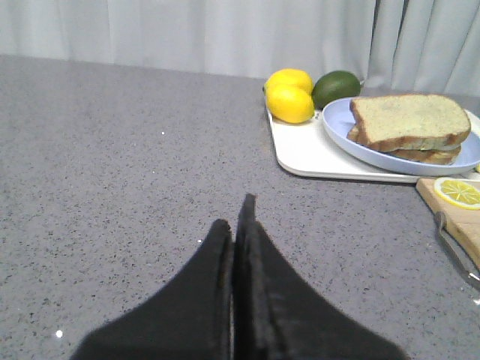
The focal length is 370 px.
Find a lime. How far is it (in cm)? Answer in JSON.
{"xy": [339, 84], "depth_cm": 61.4}
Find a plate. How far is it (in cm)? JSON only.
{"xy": [339, 120], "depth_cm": 60.2}
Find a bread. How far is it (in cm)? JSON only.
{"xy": [412, 121], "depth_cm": 49.7}
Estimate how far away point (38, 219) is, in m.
0.352
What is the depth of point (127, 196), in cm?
39.3
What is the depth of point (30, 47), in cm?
72.7
